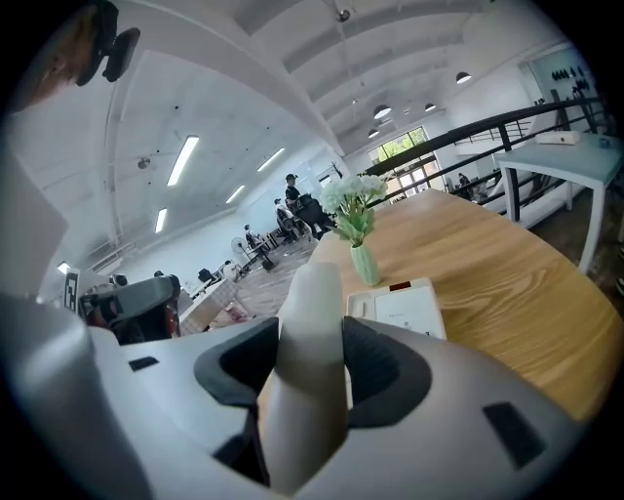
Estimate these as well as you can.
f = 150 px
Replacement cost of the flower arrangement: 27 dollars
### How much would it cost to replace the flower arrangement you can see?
It would cost 27 dollars to replace.

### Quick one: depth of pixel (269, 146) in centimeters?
471 cm

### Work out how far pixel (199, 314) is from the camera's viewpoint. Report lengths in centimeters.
143 cm

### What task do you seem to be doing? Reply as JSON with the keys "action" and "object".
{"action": "holding between the gripper's jaws", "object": "pale, smooth, elongated item"}

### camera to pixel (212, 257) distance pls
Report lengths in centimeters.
502 cm

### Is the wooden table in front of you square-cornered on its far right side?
No, its edge there is curved.

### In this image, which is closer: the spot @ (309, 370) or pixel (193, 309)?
the spot @ (309, 370)

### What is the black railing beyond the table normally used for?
It is normally used to keep people from falling over an edge.

